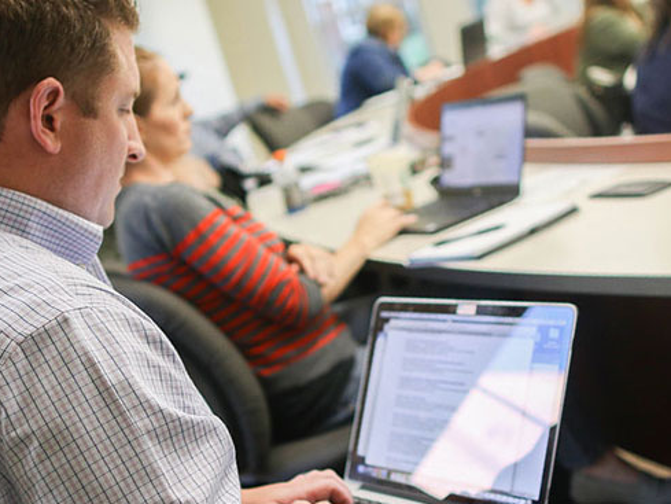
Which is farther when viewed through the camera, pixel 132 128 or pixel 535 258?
pixel 535 258

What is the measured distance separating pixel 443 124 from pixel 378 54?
297 centimetres

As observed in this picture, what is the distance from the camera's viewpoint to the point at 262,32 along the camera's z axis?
7.85 m

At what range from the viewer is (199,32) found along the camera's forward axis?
7.28 meters

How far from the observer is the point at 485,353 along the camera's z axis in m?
1.17

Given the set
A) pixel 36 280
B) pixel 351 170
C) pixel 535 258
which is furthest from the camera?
pixel 351 170

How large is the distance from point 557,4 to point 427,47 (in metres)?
1.42

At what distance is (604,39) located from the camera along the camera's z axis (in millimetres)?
4087

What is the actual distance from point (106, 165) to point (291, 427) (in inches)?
41.4

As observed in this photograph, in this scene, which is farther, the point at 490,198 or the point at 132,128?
the point at 490,198

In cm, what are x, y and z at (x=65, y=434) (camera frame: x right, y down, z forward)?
(-27, 18, 82)

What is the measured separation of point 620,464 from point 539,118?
120 cm

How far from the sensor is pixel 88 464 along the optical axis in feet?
2.73

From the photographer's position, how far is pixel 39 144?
0.96 meters

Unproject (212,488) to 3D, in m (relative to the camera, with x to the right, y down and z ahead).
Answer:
(-0.13, 0.26, 0.91)

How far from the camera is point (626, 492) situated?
1.97 meters

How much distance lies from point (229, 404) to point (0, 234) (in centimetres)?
77

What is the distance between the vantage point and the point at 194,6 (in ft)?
23.7

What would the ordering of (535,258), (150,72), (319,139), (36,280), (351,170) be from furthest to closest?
1. (319,139)
2. (351,170)
3. (150,72)
4. (535,258)
5. (36,280)

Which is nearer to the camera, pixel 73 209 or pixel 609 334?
pixel 73 209

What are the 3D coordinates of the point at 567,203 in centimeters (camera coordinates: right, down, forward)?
(50, -10, 180)

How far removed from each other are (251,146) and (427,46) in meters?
2.33

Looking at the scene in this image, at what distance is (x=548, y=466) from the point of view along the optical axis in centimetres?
106
